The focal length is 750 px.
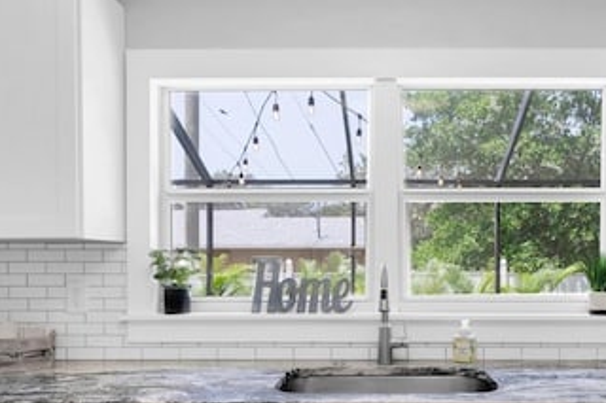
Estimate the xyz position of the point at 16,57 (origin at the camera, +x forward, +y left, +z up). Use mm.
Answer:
(2709, 953, 475)

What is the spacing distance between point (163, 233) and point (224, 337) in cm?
51

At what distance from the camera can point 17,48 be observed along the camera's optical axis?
8.90 feet

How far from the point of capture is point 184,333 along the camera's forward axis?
2.97 m

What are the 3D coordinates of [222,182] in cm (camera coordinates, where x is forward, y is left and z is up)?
(316, 32, 7)

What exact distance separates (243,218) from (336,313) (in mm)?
553

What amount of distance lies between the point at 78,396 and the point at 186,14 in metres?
1.54

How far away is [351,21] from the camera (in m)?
2.98

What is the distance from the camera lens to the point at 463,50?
9.52ft

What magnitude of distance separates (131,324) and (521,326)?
1519 mm

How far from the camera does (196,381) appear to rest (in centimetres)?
247

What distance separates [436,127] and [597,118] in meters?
0.65

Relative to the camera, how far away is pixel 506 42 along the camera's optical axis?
290 cm

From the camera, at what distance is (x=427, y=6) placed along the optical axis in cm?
295

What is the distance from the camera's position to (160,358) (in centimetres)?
299

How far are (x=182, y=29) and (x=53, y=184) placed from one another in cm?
82

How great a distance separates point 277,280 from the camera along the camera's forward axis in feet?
10.1

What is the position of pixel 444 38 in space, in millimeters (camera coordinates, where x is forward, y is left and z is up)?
(2928, -550, 626)
